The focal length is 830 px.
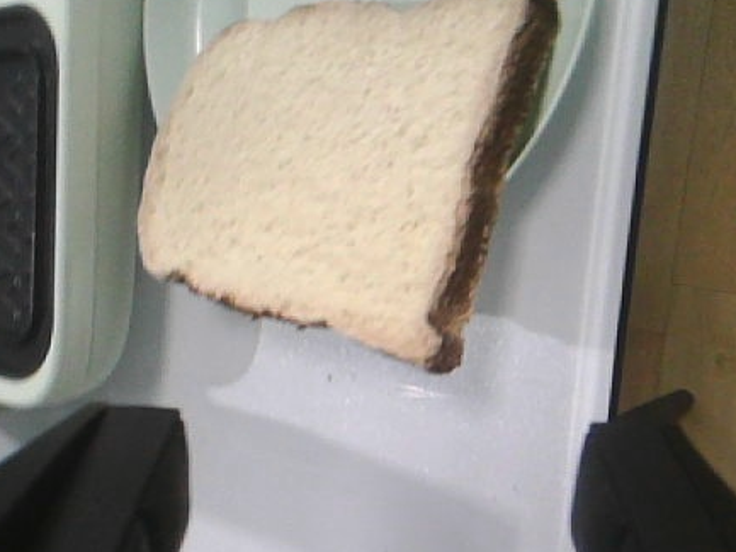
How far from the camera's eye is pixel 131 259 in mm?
338

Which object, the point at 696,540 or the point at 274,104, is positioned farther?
the point at 274,104

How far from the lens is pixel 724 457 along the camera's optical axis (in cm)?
100.6

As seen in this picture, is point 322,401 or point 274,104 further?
point 322,401

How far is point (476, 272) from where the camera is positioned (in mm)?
232

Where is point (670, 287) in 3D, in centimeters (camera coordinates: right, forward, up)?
(38.1, 104.2, -1.5)

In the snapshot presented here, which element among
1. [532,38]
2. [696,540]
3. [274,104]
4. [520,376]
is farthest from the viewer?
[274,104]

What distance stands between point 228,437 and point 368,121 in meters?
0.153

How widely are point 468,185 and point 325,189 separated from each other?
0.173ft

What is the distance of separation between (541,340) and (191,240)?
12.3 cm

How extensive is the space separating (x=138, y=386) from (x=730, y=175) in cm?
83.8

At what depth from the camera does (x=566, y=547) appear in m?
0.255

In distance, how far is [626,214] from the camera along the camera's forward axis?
24.7 cm

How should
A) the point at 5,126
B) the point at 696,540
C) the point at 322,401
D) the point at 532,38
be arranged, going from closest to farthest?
the point at 696,540 < the point at 532,38 < the point at 322,401 < the point at 5,126

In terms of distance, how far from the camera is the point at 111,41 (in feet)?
1.039

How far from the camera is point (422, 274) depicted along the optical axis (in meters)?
0.229

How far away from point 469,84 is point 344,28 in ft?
0.190

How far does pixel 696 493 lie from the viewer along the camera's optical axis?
0.092 m

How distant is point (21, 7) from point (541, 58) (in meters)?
0.195

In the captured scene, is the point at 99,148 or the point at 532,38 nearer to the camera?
the point at 532,38

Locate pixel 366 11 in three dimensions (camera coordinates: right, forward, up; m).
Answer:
(0.000, 0.270, 0.085)

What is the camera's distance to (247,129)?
288mm

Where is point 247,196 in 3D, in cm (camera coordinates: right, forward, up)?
(-4.0, 28.1, 2.7)
